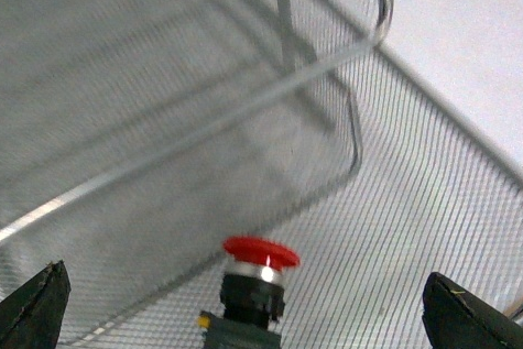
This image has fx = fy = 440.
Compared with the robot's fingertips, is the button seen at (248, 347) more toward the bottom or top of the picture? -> bottom
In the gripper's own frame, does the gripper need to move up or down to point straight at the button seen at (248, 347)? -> down
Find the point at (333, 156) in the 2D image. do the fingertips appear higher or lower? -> lower
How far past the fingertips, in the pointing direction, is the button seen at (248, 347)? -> roughly 5.9 centimeters
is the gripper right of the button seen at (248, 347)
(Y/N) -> N
